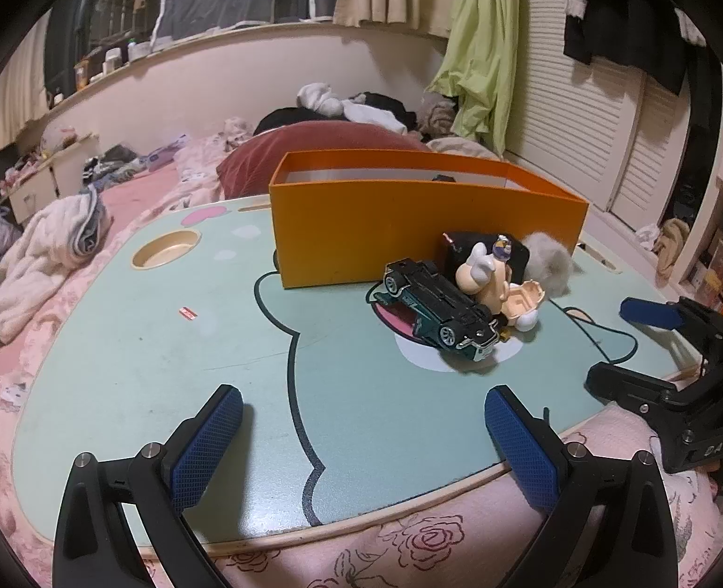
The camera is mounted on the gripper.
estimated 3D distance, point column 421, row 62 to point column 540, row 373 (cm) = 153.1
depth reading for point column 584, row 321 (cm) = 16.1
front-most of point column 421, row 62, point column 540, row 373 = point column 540, row 373
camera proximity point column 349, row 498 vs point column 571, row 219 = point column 349, row 498
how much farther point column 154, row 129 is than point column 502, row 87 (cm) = 25.4
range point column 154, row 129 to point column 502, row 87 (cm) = 149.1
